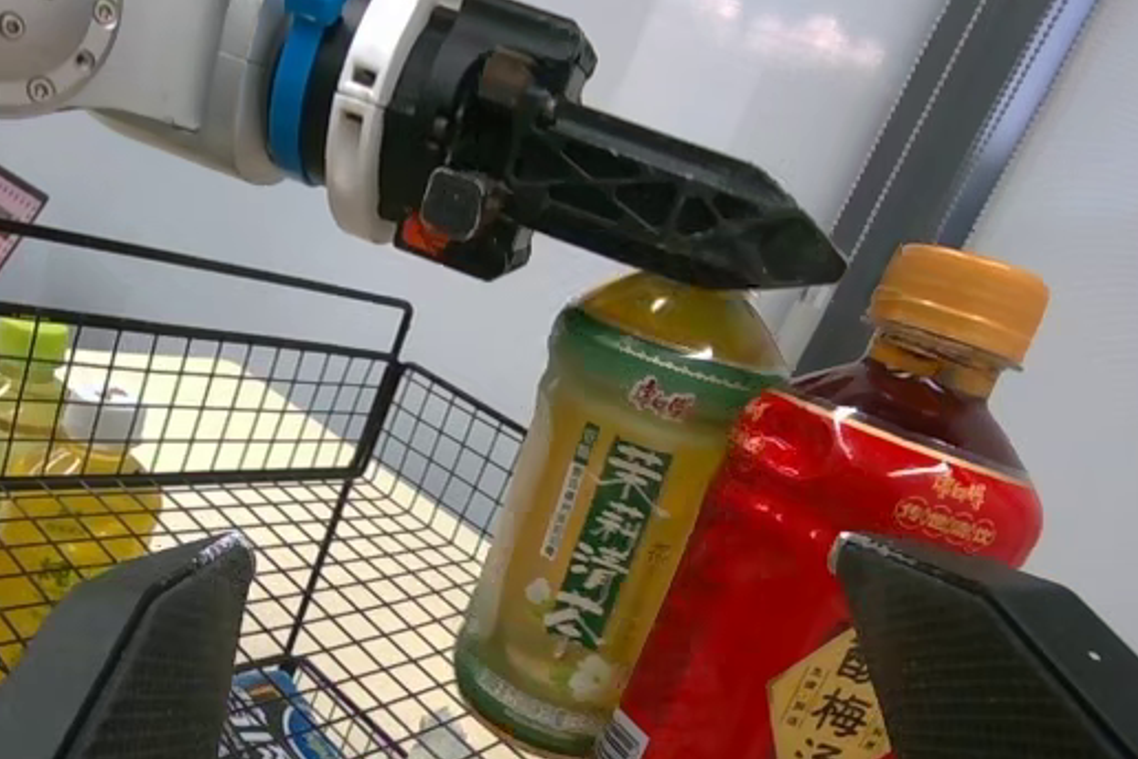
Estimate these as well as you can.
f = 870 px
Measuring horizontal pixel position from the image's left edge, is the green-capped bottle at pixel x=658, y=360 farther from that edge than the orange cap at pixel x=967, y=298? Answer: no
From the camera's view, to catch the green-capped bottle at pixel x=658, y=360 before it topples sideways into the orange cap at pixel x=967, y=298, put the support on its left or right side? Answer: right
